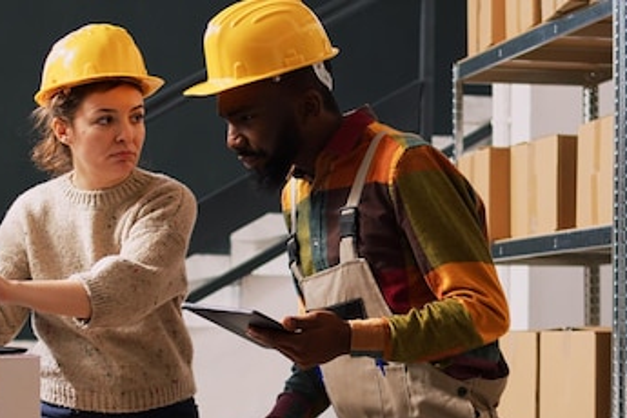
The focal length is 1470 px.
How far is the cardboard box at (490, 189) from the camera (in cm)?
419.9
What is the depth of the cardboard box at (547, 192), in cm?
394.6
